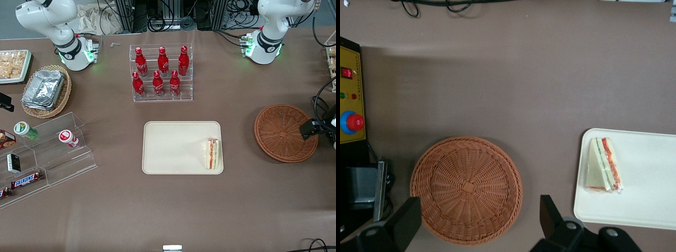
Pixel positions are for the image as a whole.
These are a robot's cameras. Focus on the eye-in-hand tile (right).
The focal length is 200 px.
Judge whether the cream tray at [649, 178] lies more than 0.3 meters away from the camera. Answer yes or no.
Yes
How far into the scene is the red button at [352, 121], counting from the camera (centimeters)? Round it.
49 centimeters
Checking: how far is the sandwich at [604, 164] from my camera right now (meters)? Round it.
0.51 meters
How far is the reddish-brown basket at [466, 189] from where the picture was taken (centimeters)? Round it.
57 centimeters
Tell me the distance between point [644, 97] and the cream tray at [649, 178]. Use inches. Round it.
9 inches
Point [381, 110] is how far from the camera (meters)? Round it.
0.57 meters
